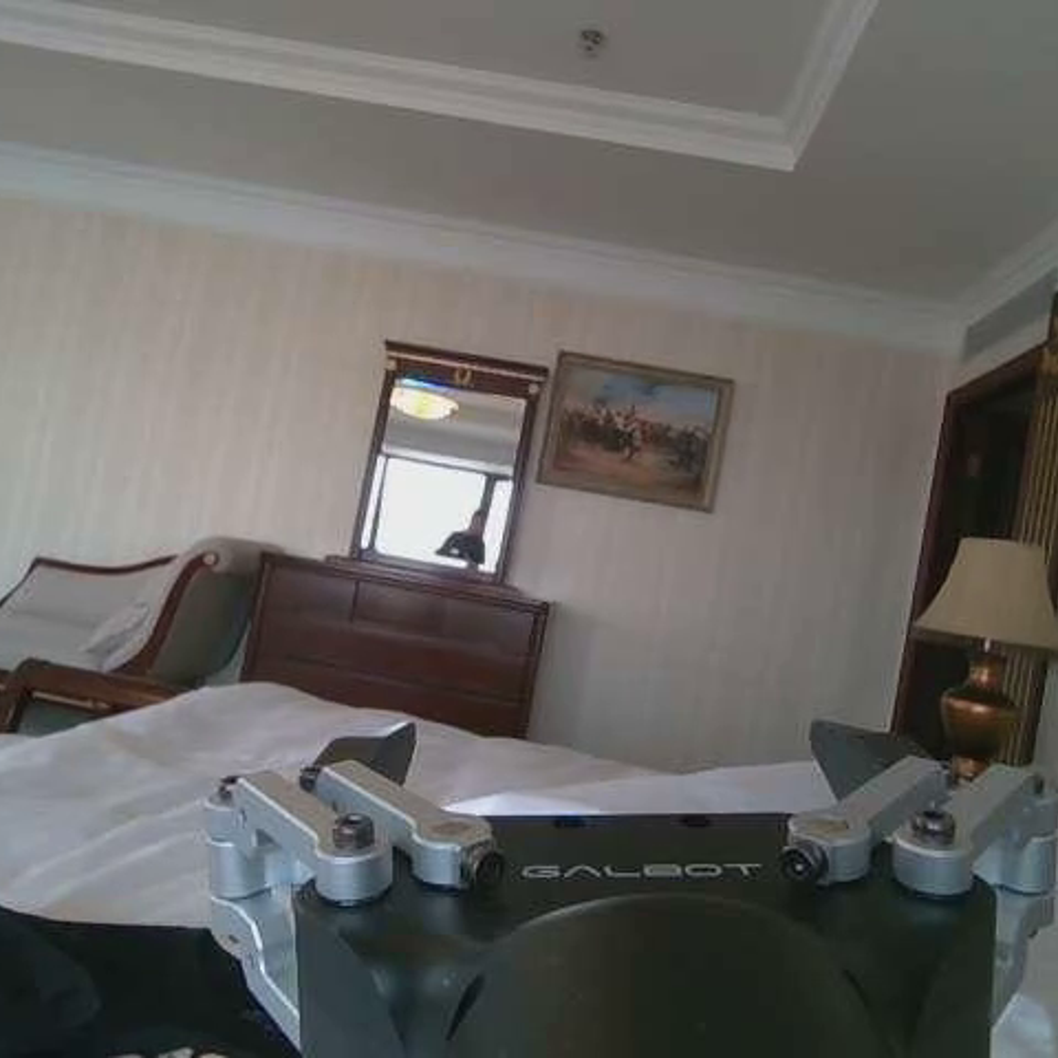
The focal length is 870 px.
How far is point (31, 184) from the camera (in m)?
3.816
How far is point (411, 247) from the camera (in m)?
3.792
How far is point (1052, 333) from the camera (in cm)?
280.2
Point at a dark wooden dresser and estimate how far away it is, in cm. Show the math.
Pixel: (355, 633)
Endpoints: (254, 616), (536, 668)
Size in pixels = √((536 - 254)² + (668 - 616)²) = 287 px
Physical size ≈ 108.8 cm
Distance from the camera = focal length · physical size / size in pixels = 870 · 108.8 / 287 = 329.8 cm
